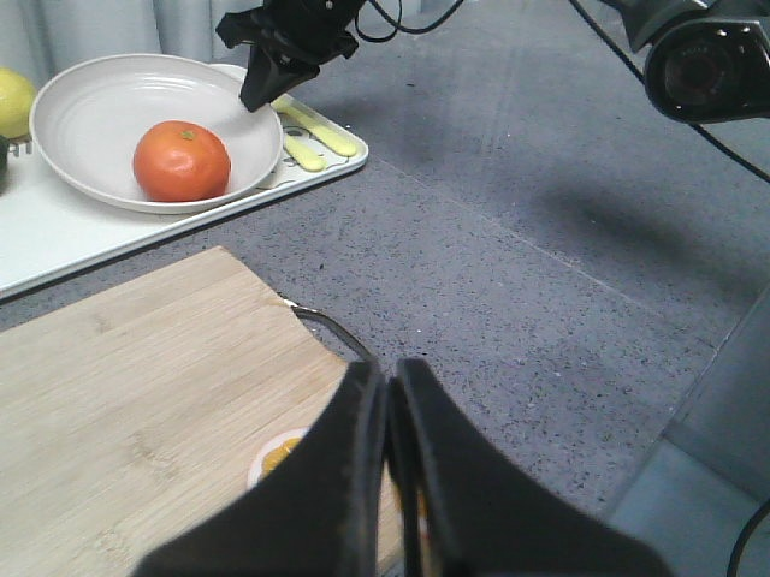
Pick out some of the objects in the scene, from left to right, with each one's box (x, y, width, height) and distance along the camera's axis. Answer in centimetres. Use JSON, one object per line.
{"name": "wooden cutting board", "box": [0, 248, 346, 329], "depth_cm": 31.0}
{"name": "yellow fruit", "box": [0, 67, 36, 71], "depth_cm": 50.7}
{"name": "white tray", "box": [0, 100, 368, 201], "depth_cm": 44.0}
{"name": "white plate", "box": [30, 54, 253, 160], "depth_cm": 54.3}
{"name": "red tomato", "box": [132, 120, 99, 82], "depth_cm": 44.6}
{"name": "white plate", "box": [247, 427, 62, 62], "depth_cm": 28.6}
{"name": "yellow fruit", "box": [260, 438, 41, 42], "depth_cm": 29.1}
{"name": "yellow knife", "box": [272, 96, 85, 61], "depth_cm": 57.9}
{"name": "yellow knife", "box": [284, 135, 43, 37], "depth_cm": 55.9}

